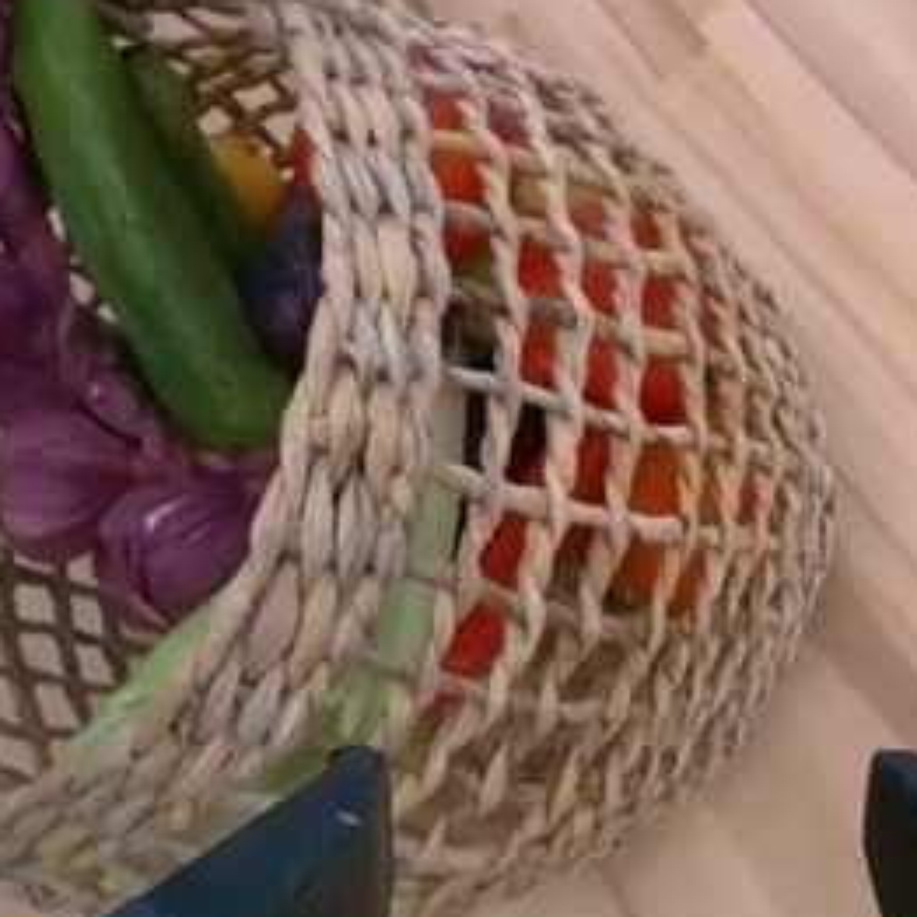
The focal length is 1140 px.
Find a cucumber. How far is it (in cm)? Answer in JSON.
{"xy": [138, 201], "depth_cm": 34.2}
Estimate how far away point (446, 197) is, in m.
0.28
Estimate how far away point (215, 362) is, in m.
0.36
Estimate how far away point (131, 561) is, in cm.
33.0
